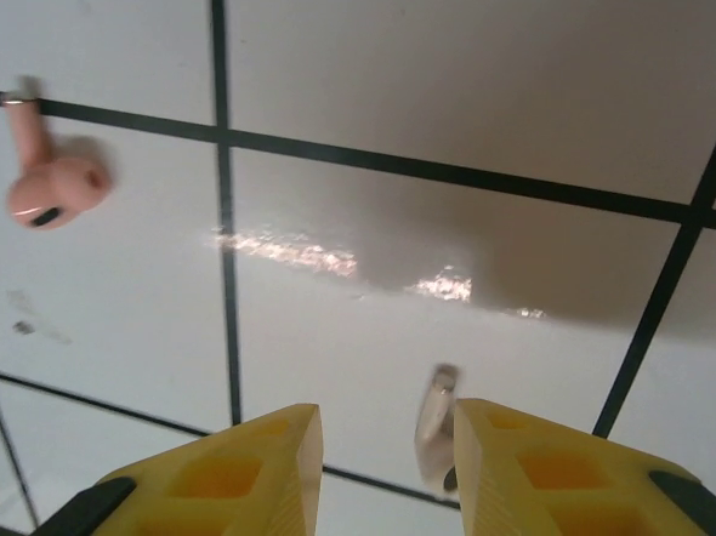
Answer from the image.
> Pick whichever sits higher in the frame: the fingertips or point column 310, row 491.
the fingertips
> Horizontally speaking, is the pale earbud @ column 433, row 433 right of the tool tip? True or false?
true
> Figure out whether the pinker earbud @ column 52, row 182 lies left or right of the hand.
left
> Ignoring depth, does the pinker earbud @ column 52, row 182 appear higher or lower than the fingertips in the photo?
higher
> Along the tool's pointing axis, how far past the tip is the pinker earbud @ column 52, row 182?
about 4 cm
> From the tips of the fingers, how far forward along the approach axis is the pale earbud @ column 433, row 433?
about 3 cm
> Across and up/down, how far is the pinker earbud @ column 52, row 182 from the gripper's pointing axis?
left: 8 cm / up: 4 cm
